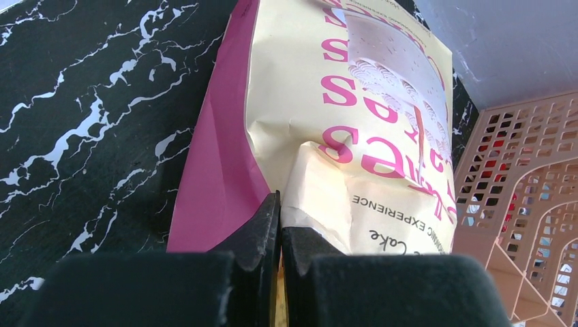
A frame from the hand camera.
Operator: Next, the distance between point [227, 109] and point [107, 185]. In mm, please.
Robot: roughly 150mm
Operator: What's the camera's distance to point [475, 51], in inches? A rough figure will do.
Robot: roughly 19in
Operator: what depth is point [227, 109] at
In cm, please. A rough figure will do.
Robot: roughly 16cm
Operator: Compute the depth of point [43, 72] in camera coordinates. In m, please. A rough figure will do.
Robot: roughly 0.23m
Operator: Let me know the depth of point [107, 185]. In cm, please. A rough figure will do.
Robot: roughly 24cm
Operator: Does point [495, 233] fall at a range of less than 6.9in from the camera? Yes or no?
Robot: no
